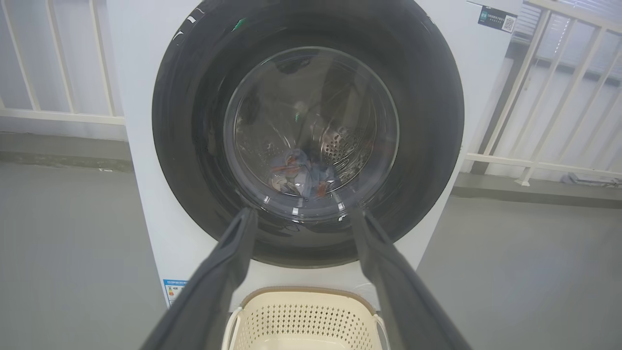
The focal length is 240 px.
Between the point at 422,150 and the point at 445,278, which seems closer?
the point at 422,150

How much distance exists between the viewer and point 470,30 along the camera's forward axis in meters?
0.34

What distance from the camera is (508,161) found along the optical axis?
1.28 m

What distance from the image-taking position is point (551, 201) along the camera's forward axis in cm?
124.5

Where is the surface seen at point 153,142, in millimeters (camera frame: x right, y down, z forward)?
(-242, -43, 363)

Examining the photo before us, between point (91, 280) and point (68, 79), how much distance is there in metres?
0.81

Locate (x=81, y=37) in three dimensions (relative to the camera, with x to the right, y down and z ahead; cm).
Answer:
(-85.7, -49.7, 83.5)

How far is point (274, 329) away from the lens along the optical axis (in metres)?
0.53

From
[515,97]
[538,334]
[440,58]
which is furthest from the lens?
[515,97]

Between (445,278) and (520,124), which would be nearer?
(445,278)

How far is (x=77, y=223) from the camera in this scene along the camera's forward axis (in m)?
0.78

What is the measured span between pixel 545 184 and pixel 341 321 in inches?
60.04

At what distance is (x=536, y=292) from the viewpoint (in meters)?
0.72

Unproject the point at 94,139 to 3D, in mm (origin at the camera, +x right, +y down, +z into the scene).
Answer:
(-1032, -145, 1096)

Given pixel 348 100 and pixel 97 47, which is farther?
pixel 97 47

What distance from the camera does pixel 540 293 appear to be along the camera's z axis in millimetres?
722

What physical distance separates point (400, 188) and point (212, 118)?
0.33m

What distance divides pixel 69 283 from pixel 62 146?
78.3cm

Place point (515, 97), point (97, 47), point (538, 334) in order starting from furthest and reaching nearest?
point (515, 97) > point (97, 47) > point (538, 334)

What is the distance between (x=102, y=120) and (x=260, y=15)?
1.08 meters

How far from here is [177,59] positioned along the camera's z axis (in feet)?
0.97

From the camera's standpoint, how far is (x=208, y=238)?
1.492 feet

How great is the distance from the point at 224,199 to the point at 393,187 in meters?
0.29
